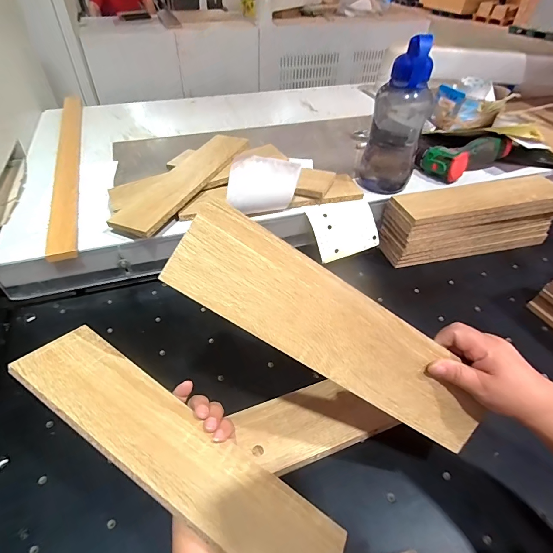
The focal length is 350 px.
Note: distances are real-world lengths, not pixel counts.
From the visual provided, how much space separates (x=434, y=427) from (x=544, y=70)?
4.565 feet

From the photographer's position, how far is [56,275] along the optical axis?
0.60 meters

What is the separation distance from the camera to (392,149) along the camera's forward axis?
71.4 cm

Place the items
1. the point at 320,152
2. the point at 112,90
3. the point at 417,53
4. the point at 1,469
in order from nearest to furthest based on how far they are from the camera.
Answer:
the point at 1,469 < the point at 417,53 < the point at 320,152 < the point at 112,90

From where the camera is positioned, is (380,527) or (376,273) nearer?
(380,527)

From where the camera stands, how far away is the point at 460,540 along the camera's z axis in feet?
1.29

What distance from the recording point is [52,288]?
1.997 feet

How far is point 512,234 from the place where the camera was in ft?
2.54

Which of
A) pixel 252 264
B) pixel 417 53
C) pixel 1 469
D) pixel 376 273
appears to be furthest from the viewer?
pixel 376 273

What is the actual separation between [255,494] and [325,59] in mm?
2588

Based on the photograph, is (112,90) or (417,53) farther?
(112,90)

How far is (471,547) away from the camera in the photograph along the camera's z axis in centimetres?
38.9

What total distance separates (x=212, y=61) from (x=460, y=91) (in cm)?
154.1

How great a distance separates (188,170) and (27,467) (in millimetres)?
560

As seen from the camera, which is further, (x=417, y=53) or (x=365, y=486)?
(x=417, y=53)

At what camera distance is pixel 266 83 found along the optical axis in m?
2.22

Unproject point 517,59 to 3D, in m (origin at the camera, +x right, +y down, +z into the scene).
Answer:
(0.741, -0.666, 1.127)

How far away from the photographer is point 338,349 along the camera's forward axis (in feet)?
1.14

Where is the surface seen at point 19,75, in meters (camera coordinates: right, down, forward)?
(-0.672, -0.522, 0.903)

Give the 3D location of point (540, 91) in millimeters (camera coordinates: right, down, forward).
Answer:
(919, -643, 1273)

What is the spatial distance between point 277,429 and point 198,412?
0.13m

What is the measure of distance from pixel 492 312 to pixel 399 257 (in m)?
0.20

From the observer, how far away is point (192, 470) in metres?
0.33
